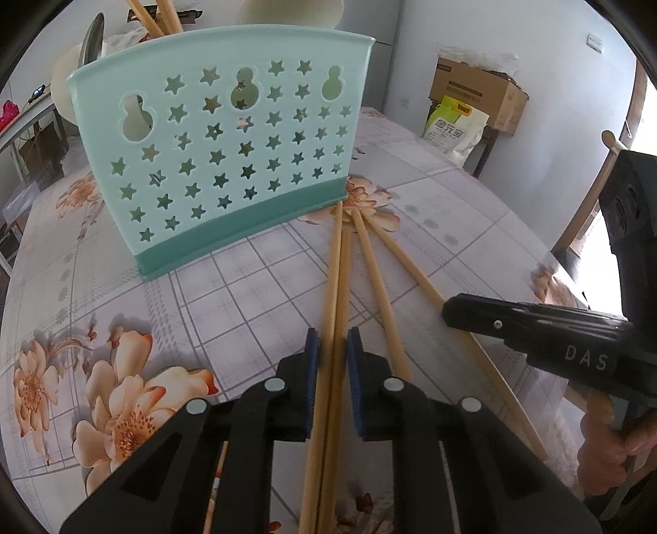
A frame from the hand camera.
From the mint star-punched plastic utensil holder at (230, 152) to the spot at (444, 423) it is 16 cm.
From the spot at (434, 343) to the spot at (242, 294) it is 12 cm.
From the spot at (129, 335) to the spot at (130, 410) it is 5 cm.
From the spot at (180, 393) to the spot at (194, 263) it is 9 cm.
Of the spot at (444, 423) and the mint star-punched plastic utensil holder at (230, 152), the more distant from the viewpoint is the mint star-punched plastic utensil holder at (230, 152).
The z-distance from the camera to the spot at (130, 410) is 9 cm.
